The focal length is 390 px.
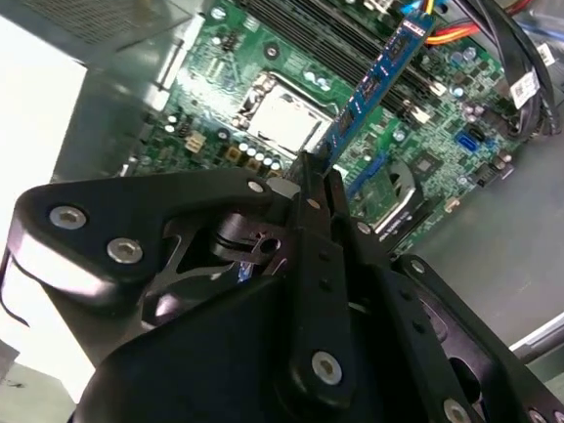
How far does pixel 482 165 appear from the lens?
300 millimetres

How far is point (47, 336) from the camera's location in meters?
0.074

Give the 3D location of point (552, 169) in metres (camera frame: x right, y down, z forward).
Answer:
(0.184, -0.029, 0.258)

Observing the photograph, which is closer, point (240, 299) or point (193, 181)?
point (240, 299)

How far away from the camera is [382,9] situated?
22.8cm

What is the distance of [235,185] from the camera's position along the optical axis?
0.112m

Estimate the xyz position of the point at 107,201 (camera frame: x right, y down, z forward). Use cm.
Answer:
(-3.7, -0.2, 8.2)

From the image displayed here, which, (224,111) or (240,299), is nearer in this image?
(240,299)

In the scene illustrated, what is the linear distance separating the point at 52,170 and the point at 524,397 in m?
0.187

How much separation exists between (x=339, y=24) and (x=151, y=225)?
0.221 metres

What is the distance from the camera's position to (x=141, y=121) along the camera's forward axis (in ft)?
0.986

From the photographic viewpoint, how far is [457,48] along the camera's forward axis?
258 mm

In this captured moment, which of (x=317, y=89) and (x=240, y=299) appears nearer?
(x=240, y=299)

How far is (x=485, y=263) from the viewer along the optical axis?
27.3cm

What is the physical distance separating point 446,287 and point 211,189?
76 millimetres

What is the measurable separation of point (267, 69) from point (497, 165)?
188 mm

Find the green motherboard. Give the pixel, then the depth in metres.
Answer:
(267,62), 0.274 metres

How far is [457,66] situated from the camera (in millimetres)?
264
